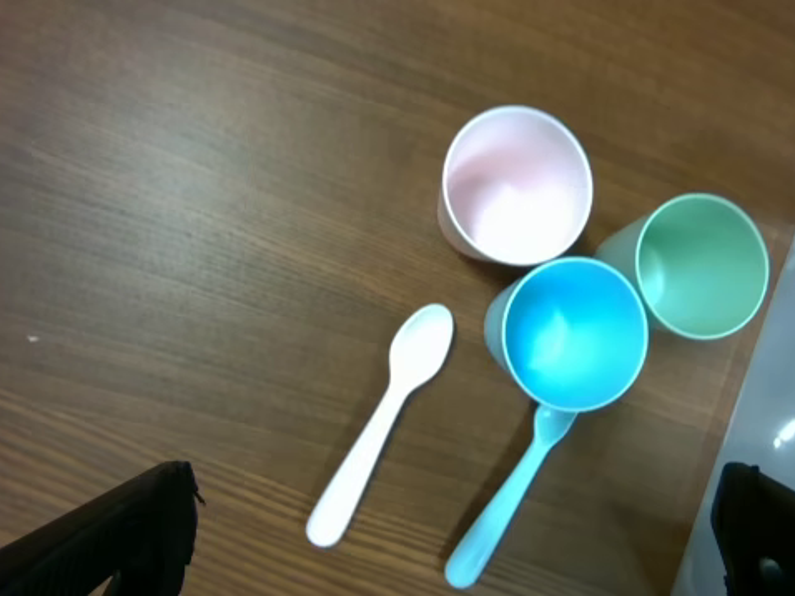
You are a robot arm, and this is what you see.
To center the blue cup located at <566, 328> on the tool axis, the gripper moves 6.8cm right and 9.6cm down.
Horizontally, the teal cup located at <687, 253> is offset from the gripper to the right.
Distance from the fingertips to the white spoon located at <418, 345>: 23.6cm.
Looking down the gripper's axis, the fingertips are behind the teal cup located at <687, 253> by 24.7cm.
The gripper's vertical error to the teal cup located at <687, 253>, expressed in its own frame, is 5.2cm down.
